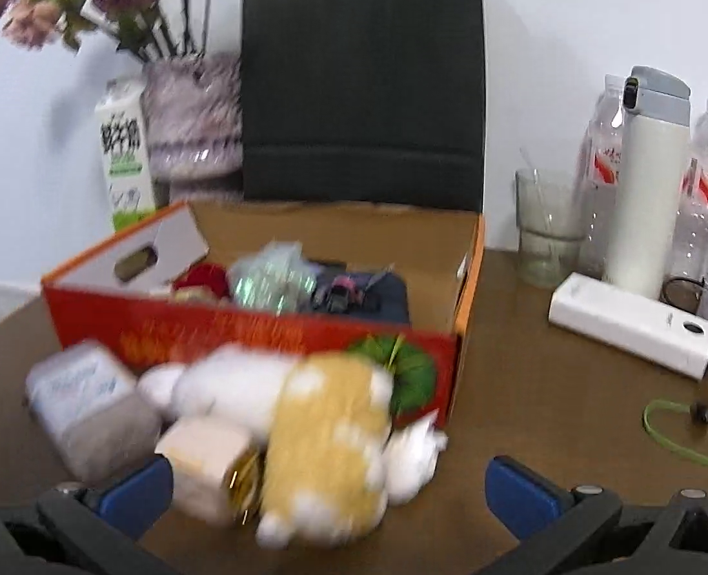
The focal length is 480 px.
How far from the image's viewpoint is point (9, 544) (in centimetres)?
5.3

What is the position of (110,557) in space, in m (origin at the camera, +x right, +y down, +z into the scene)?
(-0.037, 0.040, 0.057)

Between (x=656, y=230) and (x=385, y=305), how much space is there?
0.26m

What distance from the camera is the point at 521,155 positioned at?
0.53 m

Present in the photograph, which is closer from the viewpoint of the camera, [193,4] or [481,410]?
[481,410]

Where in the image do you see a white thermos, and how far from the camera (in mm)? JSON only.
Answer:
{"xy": [650, 183], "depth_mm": 362}

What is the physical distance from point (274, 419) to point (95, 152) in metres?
0.68

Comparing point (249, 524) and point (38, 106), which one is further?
point (38, 106)

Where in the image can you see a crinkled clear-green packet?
(273, 281)

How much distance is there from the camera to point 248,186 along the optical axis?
20.46 inches

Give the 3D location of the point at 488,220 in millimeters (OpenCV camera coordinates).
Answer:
(166, -85, 574)

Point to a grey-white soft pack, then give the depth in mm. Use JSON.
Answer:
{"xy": [91, 409], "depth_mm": 237}

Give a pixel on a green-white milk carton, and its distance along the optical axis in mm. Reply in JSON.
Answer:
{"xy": [125, 157], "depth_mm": 564}

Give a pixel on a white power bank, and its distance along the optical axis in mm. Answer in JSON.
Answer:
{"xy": [630, 325], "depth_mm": 348}

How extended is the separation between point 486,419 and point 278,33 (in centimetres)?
41.6

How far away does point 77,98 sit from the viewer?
2.189 feet

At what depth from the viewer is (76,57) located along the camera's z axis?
0.63 m

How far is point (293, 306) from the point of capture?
0.34 metres

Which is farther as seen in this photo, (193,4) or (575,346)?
(193,4)

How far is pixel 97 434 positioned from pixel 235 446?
91mm

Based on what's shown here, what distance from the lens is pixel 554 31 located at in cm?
45.8

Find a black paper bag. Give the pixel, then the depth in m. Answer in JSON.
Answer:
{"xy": [363, 80], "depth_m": 0.446}

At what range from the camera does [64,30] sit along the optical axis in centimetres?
42.2
